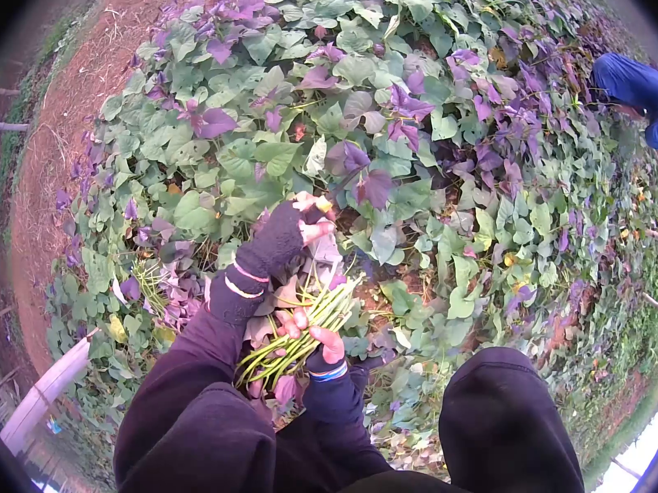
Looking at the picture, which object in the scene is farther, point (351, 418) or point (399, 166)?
point (399, 166)

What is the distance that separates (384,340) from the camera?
2.860 feet

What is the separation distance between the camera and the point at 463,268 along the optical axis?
0.784 metres

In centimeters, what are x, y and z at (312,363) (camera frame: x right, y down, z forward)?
(-2.6, 18.3, 36.8)

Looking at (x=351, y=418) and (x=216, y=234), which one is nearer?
(x=351, y=418)

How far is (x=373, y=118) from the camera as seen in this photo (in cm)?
52.7

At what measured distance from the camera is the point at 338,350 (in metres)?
0.350

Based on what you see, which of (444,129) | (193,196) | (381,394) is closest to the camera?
(193,196)

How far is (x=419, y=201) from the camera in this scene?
0.727 metres

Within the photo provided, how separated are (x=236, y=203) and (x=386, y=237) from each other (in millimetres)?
471

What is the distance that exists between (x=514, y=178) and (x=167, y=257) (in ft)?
4.176

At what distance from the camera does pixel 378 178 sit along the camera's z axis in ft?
1.879

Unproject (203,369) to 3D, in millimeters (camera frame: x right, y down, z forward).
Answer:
(-155, 150, 256)

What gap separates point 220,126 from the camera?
50.8 centimetres

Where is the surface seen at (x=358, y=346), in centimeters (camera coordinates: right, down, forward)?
(11.1, 37.7, 90.4)

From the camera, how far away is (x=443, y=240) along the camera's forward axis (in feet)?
2.781

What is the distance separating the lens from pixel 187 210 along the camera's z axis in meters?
0.567

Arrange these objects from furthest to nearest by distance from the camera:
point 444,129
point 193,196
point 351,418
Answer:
point 444,129 → point 193,196 → point 351,418

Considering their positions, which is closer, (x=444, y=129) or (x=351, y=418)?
(x=351, y=418)

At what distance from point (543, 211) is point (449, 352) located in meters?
0.666

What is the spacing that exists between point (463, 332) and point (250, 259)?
0.852m

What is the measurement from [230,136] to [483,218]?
87.0 cm

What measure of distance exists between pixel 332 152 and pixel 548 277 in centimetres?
100.3
